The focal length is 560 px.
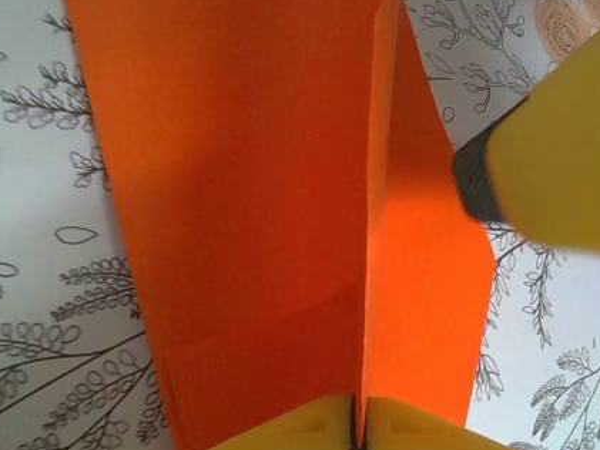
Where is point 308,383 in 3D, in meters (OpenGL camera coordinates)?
(0.002, -0.033, -0.116)

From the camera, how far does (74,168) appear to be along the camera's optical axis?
11.0cm

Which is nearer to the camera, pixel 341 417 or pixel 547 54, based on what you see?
pixel 341 417

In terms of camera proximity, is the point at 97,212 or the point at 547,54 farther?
the point at 547,54

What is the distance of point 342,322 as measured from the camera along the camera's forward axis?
4.88 inches

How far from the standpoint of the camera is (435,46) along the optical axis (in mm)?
172

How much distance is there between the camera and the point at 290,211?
0.417ft

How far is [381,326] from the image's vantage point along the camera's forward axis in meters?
0.133

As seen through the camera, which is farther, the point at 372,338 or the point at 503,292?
the point at 503,292

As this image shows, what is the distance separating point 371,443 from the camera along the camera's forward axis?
73 mm

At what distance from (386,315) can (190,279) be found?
0.049 metres

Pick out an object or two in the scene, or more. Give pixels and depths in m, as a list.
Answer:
- paper [244, 135]: 0.127 m

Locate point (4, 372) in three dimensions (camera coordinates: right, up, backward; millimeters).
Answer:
(-49, -24, -96)

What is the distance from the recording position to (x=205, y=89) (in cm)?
12.6

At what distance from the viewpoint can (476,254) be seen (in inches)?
6.01

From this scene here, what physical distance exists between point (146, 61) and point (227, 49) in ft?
0.064

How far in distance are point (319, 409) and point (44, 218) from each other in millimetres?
61
